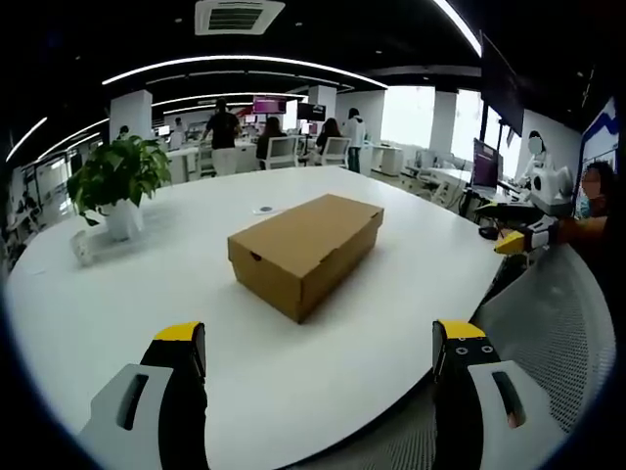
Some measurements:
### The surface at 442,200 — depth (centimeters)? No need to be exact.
Approximately 247 centimeters

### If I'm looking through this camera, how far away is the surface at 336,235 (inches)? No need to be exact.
Approximately 13 inches

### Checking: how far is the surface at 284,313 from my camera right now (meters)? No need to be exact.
Approximately 0.29 meters

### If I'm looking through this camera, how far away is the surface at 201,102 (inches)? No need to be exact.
Approximately 187 inches

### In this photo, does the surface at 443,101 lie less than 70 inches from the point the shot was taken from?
No

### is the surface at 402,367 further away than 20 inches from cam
No

